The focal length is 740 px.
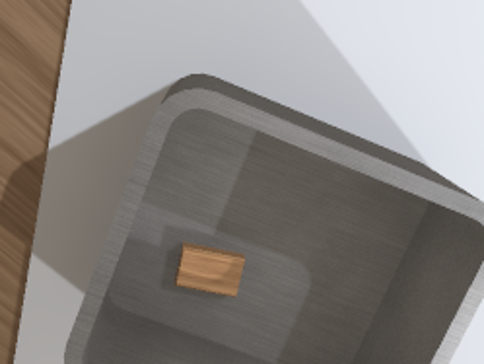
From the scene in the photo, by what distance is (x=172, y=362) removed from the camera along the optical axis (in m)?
0.266

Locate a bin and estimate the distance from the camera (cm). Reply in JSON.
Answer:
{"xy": [308, 292], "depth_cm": 29.7}

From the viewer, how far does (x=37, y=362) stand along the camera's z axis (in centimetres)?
30.1

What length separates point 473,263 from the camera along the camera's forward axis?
23.5cm

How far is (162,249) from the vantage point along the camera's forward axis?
29.0 centimetres

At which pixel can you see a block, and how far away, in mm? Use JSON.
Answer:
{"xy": [209, 269], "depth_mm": 284}

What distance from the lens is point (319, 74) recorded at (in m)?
0.282
